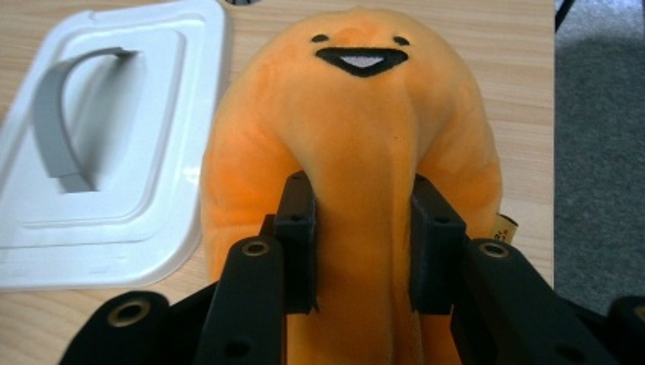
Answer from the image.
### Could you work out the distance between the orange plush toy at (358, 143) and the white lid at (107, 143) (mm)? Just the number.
216

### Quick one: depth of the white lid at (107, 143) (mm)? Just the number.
233

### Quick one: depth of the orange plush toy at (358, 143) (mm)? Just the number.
92

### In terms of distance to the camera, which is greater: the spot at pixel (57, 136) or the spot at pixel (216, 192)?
spot at pixel (57, 136)

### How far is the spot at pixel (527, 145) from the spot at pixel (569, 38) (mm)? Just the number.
1014

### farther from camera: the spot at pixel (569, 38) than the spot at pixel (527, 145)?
yep

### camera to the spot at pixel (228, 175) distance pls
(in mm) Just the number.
117

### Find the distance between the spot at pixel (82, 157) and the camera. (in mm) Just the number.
231

